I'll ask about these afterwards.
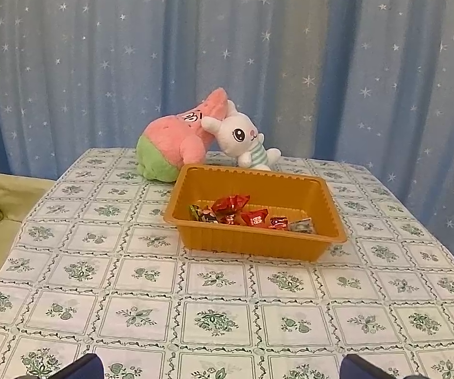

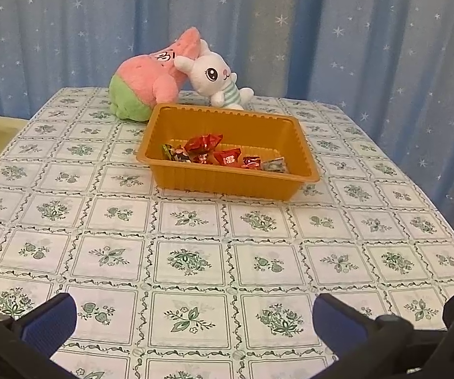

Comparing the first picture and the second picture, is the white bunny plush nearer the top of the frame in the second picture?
yes

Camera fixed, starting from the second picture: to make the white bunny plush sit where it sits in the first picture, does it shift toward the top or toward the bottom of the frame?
toward the bottom

